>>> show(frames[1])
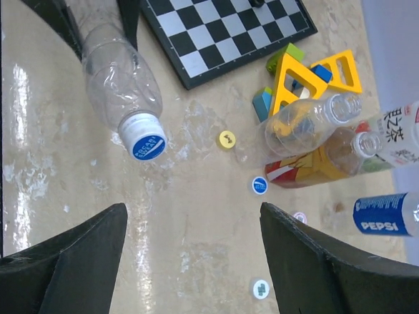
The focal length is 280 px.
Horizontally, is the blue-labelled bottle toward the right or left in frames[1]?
right
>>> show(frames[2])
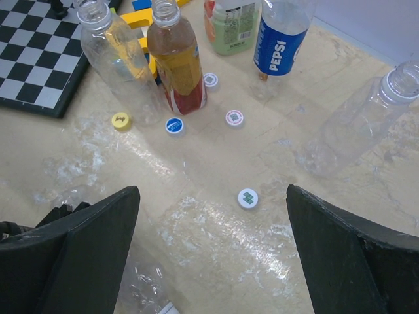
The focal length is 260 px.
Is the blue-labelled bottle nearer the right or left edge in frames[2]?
right
